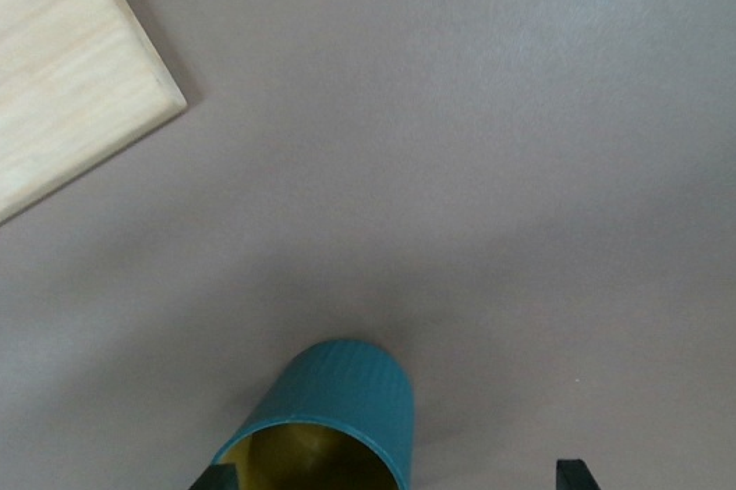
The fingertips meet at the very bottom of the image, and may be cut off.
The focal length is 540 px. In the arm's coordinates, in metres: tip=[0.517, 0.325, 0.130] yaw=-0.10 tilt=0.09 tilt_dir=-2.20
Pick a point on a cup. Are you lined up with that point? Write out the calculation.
Cup: pixel (321, 454)
Going straight down, the gripper lands at: (422, 339)
Gap right in the image ≈ -0.056 m
Gap up in the image ≈ -0.063 m
Image right, in the arm's axes = (cos(yaw), sin(yaw)) = (cos(-0.10), sin(-0.10)) = (0.995, -0.100)
Image up, in the arm's axes = (-sin(yaw), cos(yaw)) = (0.100, 0.995)
Move = gap right × image right + gap up × image up = -0.056 × (0.995, -0.100) + (-0.063) × (0.100, 0.995) = (-0.062, -0.057) m
New position = tip + move = (0.517, 0.325) + (-0.062, -0.057) = (0.455, 0.268) m
Length of the move = √((-0.062)² + (-0.057)²) = 0.084 m
Lined up (within 0.02 m)? 0.084 ≥ 0.02, so no
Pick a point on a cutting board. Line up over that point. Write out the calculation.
Cutting board: pixel (78, 84)
Going straight down, the gripper lands at: (422, 339)
Gap right in the image ≈ -0.165 m
Gap up in the image ≈ 0.132 m
Image right, in the arm's axes = (cos(yaw), sin(yaw)) = (cos(-0.10), sin(-0.10)) = (0.995, -0.100)
Image up, in the arm's axes = (-sin(yaw), cos(yaw)) = (0.100, 0.995)
Move = gap right × image right + gap up × image up = -0.165 × (0.995, -0.100) + 0.132 × (0.100, 0.995) = (-0.151, 0.148) m
New position = tip + move = (0.517, 0.325) + (-0.151, 0.148) = (0.366, 0.473) m
Length of the move = √((-0.151)² + 0.148²) = 0.211 m
Lined up already (within 0.02 m)? 0.211 ≥ 0.02, so no
